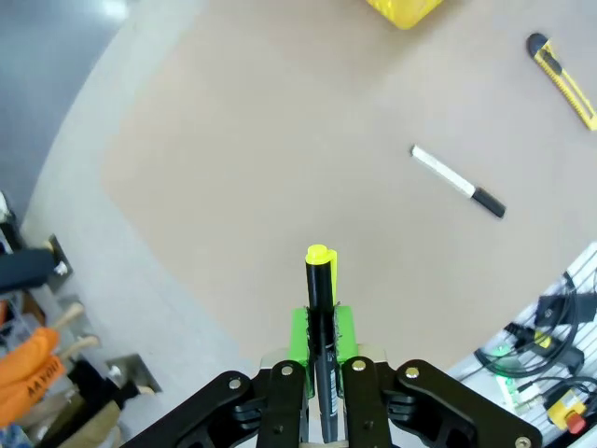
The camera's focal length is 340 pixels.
The actual distance between the point at [460, 226] and the point at [510, 401] is close to 0.384 metres.
The camera is separated from the point at [374, 187] by 0.392 metres.
Of the point at [30, 110] and the point at [474, 147], the one nearer the lens is the point at [474, 147].
The distance separating the point at [88, 133] and the point at [520, 278] is roughly 1.909 metres.
